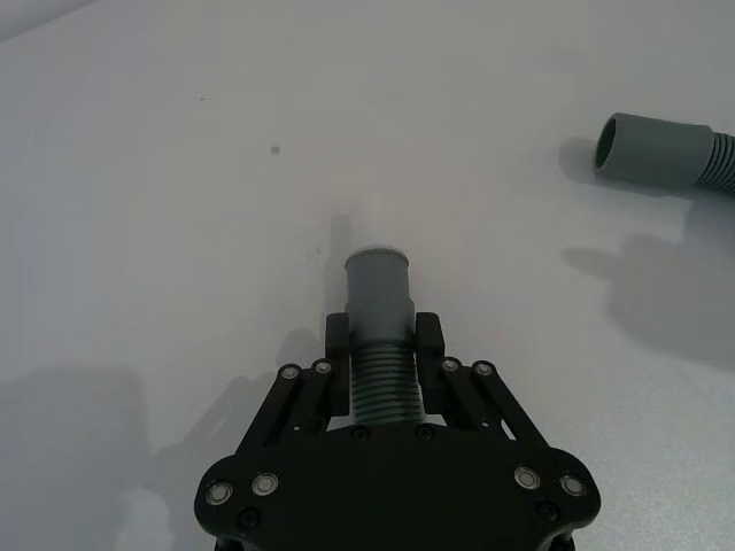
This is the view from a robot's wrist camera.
What's the distance to pixel [45, 456] from the camera position, in millimetres? Leave out the unit.
Answer:
146
Which one is closer up, pixel [200, 367] or pixel [683, 357]?
Answer:
pixel [200, 367]
Of pixel [74, 245] and pixel [201, 473], which one is farther from the camera?
Answer:
pixel [74, 245]
